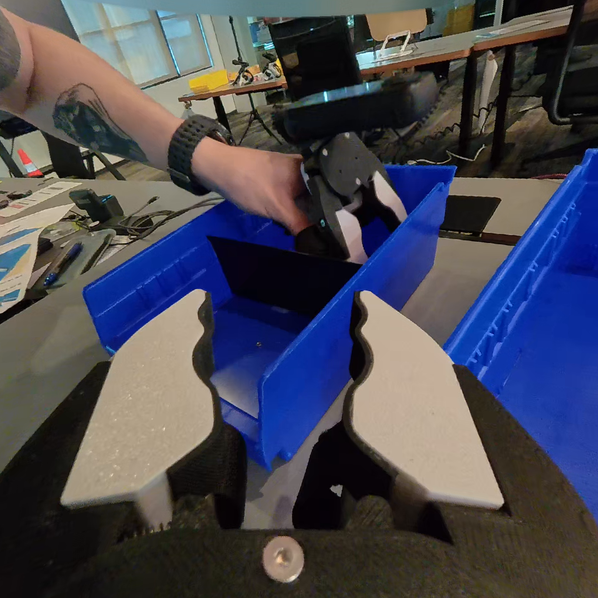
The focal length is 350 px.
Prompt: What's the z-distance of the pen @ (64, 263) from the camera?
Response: Around 64.2 cm.

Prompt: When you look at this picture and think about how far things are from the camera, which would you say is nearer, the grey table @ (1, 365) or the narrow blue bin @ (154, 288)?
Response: That would be the narrow blue bin.

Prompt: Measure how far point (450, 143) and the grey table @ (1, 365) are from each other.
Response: Around 306.0 cm, point to point.

